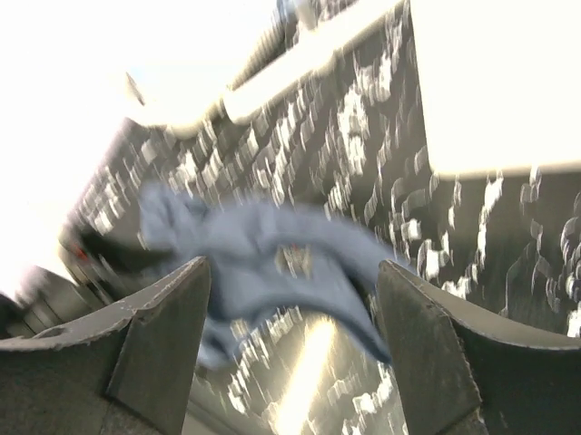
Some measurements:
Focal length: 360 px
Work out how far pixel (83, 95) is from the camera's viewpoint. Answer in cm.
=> 70.2 cm.
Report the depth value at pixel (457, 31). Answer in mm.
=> 530 mm.
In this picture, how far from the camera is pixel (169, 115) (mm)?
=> 601 mm.
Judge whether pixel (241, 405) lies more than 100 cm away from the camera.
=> No.
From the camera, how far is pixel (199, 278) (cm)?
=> 13.6 cm.
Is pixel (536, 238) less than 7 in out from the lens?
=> No.
